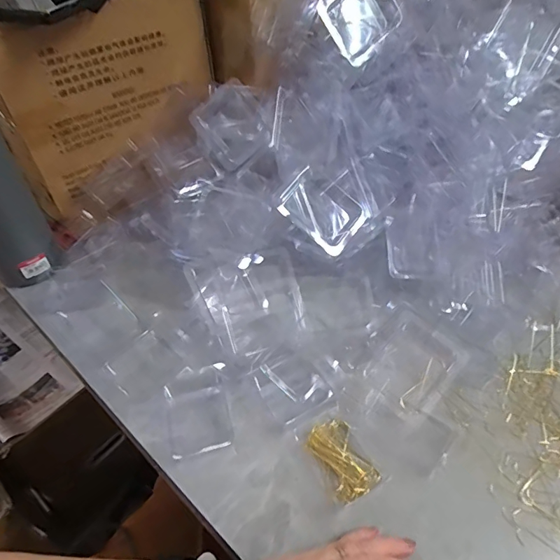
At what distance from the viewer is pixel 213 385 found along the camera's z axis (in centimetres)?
43.6

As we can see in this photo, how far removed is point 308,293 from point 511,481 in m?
0.262

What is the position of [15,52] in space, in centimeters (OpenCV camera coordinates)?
(-29.6, -25.4, 47.4)

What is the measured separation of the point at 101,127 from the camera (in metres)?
0.577

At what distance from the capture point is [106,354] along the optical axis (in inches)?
18.37

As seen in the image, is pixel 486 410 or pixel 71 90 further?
pixel 71 90

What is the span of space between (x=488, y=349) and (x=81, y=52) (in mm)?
583

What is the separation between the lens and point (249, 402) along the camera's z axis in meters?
0.421

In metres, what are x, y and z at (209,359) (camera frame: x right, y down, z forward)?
(-0.074, 0.084, 0.448)

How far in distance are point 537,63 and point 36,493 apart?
114.2 cm

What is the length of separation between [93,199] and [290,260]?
0.298m

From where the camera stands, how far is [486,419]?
40.9cm

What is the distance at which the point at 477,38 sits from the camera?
0.494m

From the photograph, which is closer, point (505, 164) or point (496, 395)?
point (496, 395)

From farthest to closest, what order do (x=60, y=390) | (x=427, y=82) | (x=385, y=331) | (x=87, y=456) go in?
(x=87, y=456)
(x=60, y=390)
(x=427, y=82)
(x=385, y=331)

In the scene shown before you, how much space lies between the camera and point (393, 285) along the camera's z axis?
500 millimetres

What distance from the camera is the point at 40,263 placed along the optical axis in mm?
546

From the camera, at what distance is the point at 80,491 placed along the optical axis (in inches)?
37.94

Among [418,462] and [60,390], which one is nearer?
[418,462]

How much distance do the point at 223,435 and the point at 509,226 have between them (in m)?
0.423

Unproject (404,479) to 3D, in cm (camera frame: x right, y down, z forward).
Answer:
(10.9, 17.5, 37.1)

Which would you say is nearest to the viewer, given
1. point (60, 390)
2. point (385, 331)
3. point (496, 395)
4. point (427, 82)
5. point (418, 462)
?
point (418, 462)

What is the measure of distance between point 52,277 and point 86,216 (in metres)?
0.092
